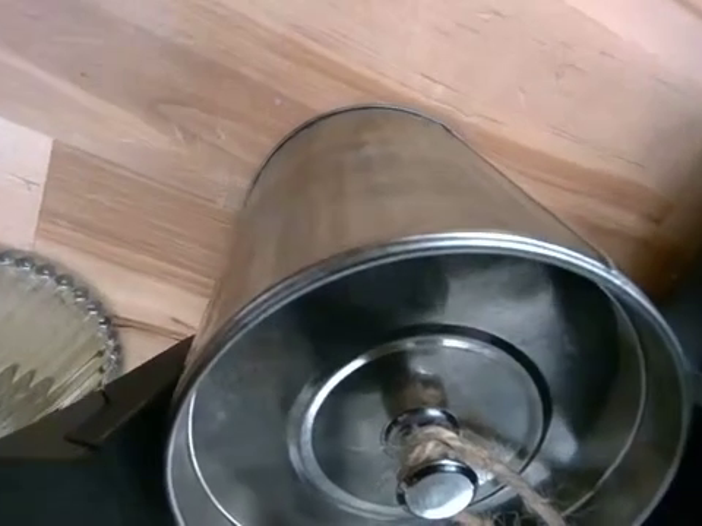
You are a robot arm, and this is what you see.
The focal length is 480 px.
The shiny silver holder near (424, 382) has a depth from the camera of 84 millimetres.
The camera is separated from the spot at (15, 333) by 153 millimetres.
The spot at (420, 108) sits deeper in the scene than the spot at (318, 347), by 55 millimetres.
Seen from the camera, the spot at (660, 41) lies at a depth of 129 millimetres.
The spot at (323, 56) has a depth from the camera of 126 millimetres.
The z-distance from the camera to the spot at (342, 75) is 128 millimetres.
